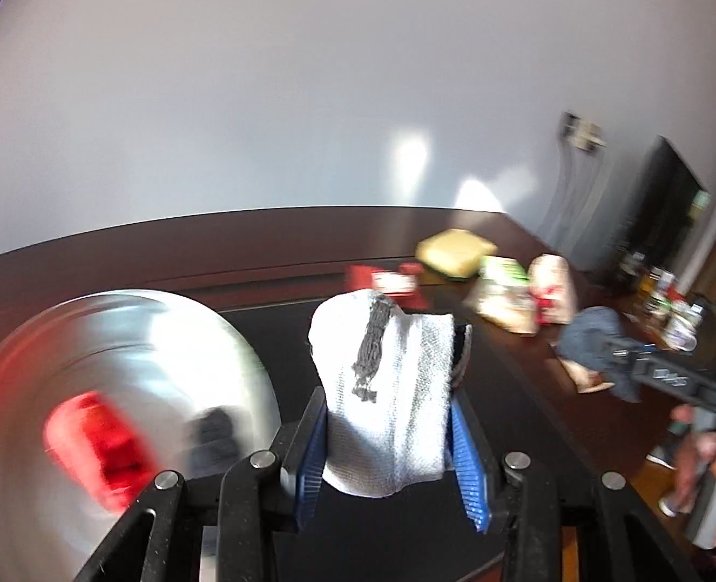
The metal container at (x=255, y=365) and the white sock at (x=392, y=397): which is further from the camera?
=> metal container
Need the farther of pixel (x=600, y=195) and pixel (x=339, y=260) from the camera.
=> pixel (x=600, y=195)
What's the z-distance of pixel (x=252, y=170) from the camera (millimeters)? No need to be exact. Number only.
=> 493
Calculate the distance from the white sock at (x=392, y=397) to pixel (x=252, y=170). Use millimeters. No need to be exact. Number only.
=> 486
